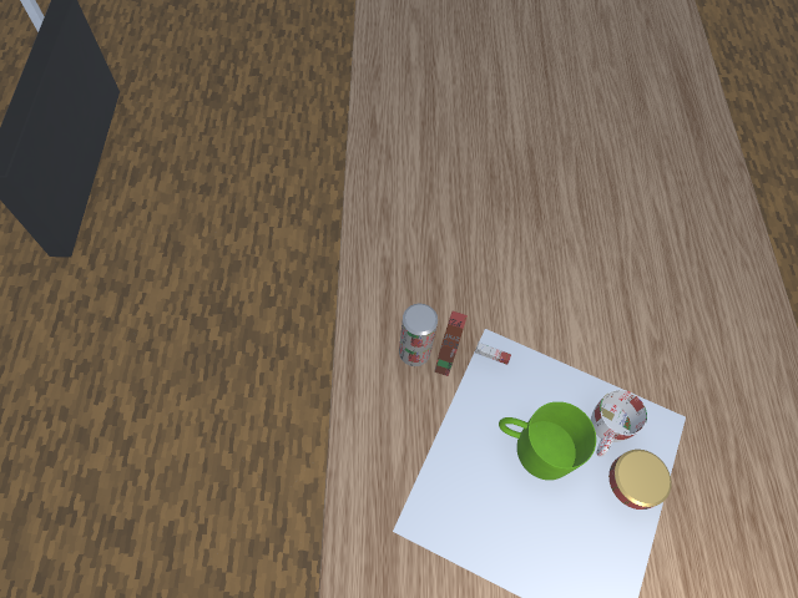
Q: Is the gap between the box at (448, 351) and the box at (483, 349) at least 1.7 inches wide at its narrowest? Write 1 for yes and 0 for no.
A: 0
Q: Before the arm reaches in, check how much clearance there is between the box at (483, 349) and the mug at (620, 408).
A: Approximately 6.0 inches
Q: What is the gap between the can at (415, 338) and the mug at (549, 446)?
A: Approximately 6.1 inches
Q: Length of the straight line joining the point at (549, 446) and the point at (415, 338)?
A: Approximately 10.9 inches
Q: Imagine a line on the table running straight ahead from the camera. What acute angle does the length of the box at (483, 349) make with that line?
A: Approximately 74 deg
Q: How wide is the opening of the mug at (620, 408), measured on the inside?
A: Approximately 2.7 inches
